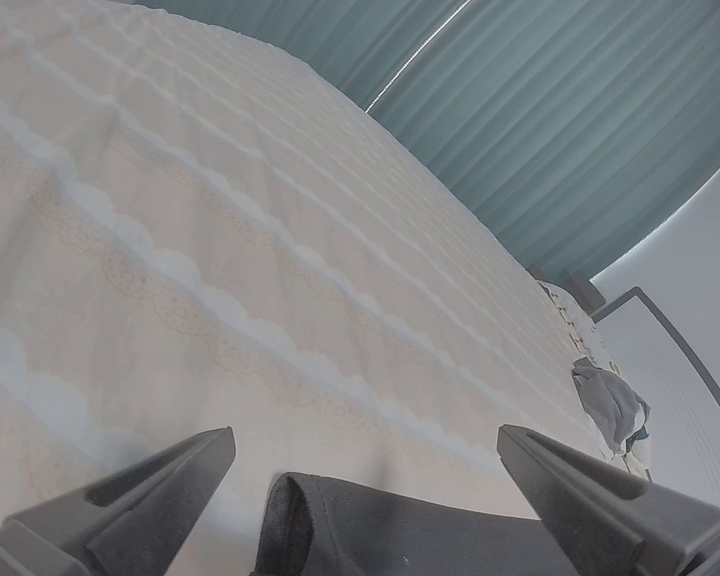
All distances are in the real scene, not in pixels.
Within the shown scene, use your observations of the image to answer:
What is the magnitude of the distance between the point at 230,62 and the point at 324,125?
192 millimetres

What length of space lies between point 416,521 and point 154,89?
36.5 centimetres

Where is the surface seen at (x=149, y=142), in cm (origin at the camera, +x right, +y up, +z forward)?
(-14.0, 9.7, 15.5)

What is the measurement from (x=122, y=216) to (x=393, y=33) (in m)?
1.58

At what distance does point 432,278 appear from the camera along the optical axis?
0.33 metres

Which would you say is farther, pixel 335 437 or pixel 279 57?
pixel 279 57

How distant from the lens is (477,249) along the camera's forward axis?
64.3cm

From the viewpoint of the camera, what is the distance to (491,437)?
21.3 cm

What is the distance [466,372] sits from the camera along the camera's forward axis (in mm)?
251

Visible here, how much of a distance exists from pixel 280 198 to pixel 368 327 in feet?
0.40

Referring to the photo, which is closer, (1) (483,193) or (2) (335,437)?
(2) (335,437)

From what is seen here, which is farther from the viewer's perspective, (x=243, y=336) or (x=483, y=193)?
(x=483, y=193)

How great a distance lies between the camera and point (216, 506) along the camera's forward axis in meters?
0.08

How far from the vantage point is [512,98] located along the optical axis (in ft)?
3.88

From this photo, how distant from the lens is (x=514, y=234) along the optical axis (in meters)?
1.58

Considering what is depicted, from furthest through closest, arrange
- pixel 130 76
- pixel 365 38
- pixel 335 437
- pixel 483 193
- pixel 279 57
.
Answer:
pixel 483 193 > pixel 365 38 > pixel 279 57 > pixel 130 76 > pixel 335 437

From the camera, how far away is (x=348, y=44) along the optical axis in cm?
117.9

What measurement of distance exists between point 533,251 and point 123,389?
6.354 feet

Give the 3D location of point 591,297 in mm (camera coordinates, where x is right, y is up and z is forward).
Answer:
(1423, -56, 1479)

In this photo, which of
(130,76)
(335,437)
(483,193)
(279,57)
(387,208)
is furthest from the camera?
(483,193)

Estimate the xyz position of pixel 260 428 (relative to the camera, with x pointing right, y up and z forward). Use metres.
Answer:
(-0.040, -0.057, 0.106)

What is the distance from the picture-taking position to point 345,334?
17.6cm

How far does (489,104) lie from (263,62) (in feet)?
3.93
